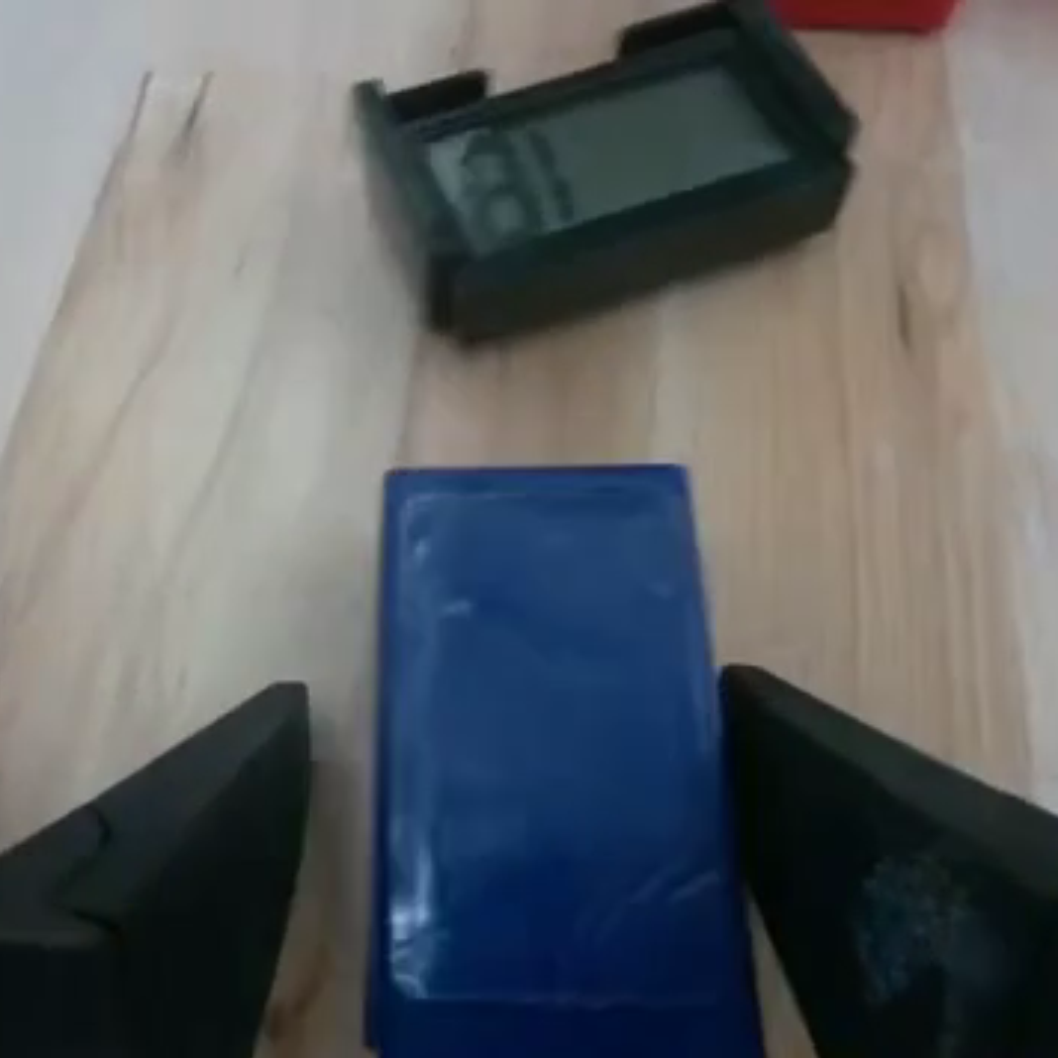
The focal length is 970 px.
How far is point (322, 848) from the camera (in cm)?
9.5
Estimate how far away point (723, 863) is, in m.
0.078
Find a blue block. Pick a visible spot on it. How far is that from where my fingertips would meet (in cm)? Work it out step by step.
Where the fingertips would meet: at (525, 712), depth ≈ 11.0 cm
Blue block: at (560, 931), depth ≈ 7.6 cm
Forward = object depth - fingertip depth = 7.6 - 11.0 = -3.4 cm
Right of the fingertips ≈ 0.0 cm
Down from the fingertips ≈ 1.2 cm
Distance = sqrt(forward^2 + right^2 + down^2) = sqrt((-3.4)^2 + 0.0^2 + 1.2^2) = 3.6 cm
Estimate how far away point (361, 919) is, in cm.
9.2
